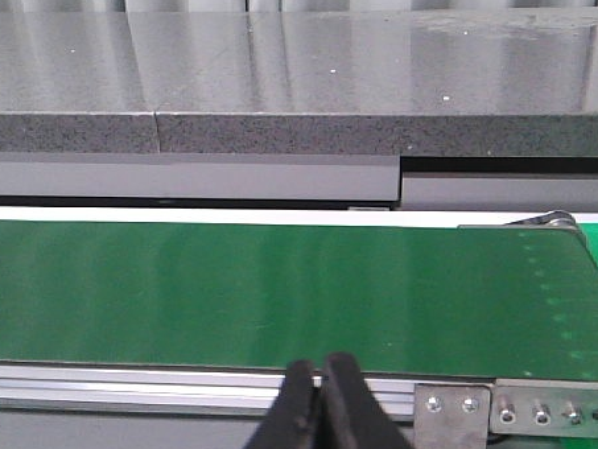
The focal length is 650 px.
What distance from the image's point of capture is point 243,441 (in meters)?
0.362

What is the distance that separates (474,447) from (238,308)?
138 mm

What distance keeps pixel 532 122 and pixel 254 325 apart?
1.147 feet

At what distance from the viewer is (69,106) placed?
626mm

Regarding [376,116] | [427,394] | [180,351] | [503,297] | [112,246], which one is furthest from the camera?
[376,116]

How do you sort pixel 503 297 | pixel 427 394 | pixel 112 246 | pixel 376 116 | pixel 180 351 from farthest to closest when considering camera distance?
pixel 376 116, pixel 112 246, pixel 503 297, pixel 180 351, pixel 427 394

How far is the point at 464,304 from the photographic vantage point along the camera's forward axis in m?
0.345

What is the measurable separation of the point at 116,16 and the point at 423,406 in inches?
40.15

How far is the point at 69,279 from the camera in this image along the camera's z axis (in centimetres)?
38.6

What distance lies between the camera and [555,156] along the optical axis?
57.4 centimetres

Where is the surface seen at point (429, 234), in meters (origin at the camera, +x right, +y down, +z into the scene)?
(0.085, 0.006, 0.419)

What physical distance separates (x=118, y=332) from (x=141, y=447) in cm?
7.3

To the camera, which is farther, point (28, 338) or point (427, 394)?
point (28, 338)

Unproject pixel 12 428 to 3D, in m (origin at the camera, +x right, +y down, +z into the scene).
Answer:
(-0.164, 0.117, 0.379)

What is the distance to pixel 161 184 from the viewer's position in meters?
0.643

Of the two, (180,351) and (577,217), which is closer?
(180,351)

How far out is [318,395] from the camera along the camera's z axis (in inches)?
3.81

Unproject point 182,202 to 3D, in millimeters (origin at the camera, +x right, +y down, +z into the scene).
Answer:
(-116, -22, 652)

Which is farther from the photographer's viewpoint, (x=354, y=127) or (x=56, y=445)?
(x=354, y=127)

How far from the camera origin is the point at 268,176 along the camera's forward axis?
0.628 m

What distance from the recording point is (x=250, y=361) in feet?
1.020

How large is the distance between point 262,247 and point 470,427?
0.564ft

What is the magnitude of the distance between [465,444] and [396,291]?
0.090 metres
